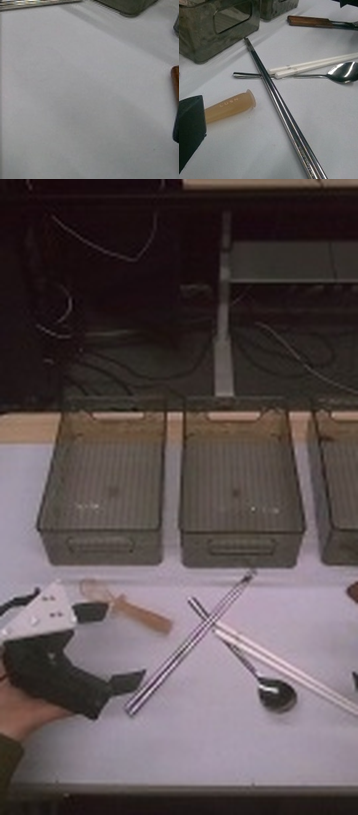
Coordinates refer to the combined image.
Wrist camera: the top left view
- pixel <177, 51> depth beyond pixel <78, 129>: 50 millimeters.
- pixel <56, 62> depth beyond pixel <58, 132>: 39 millimeters.
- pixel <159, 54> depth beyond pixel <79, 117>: 42 millimeters.
